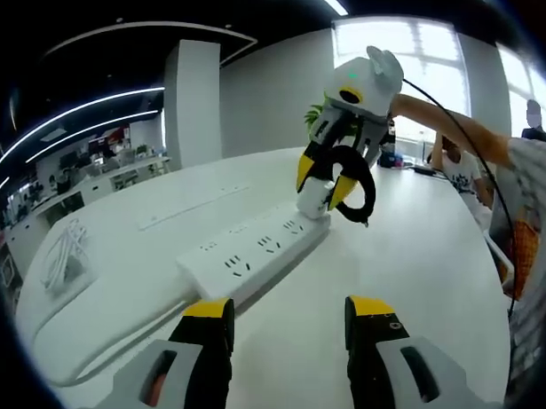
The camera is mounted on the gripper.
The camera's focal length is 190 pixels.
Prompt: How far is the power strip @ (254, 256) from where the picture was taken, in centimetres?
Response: 18.1

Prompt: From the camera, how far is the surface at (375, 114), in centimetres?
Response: 17.2

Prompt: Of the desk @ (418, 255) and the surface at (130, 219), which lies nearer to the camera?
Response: desk @ (418, 255)

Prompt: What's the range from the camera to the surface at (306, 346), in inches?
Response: 4.4

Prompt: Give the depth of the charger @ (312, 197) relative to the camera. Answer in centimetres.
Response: 23.4

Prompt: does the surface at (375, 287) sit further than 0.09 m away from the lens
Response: Yes

